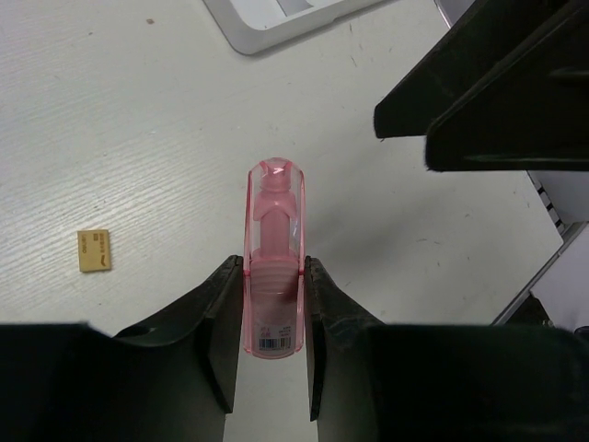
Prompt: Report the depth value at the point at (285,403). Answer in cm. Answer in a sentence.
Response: The point at (285,403) sits 33.8 cm from the camera.

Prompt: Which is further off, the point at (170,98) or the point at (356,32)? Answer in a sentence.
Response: Checking the point at (170,98) against the point at (356,32), the farther from the camera turns out to be the point at (356,32).

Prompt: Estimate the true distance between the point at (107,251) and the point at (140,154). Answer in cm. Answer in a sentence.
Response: The real-world distance between the point at (107,251) and the point at (140,154) is approximately 9.2 cm.

